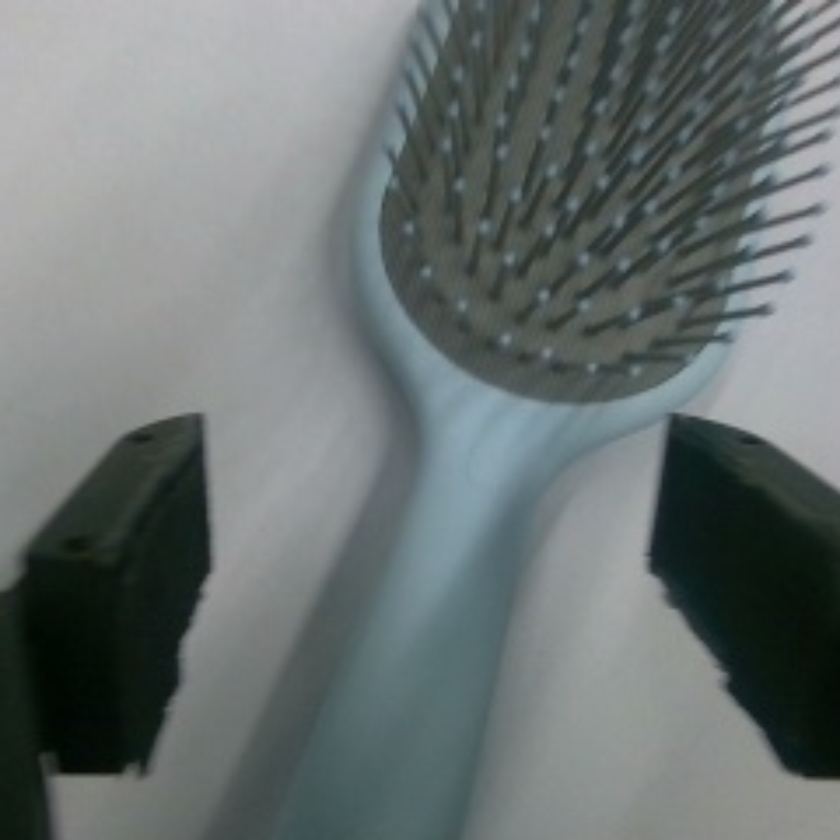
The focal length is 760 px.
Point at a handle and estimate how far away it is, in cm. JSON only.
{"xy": [386, 775], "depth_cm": 8.7}
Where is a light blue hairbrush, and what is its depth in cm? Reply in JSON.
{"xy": [607, 124], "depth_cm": 9.7}
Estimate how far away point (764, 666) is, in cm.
7.2
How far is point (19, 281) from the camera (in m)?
0.143
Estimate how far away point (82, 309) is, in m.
0.142
